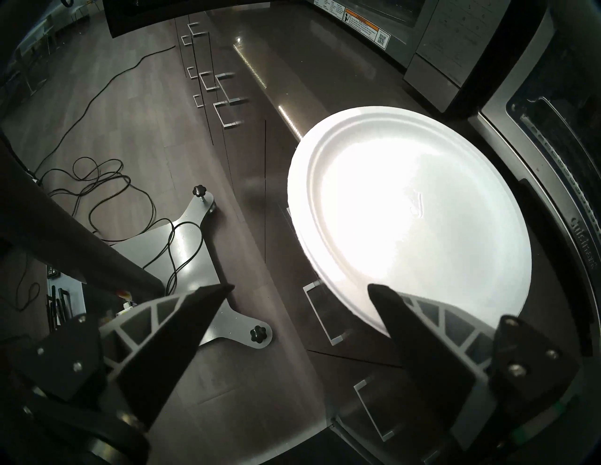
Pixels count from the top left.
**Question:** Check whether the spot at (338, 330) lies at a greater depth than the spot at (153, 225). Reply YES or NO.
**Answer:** NO

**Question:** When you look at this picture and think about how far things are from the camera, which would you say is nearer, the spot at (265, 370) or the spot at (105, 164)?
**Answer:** spot at (265, 370)

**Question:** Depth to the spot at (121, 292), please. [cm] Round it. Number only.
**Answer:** 65

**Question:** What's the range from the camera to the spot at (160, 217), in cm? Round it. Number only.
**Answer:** 107

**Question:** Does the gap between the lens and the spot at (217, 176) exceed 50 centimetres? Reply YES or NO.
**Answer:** YES

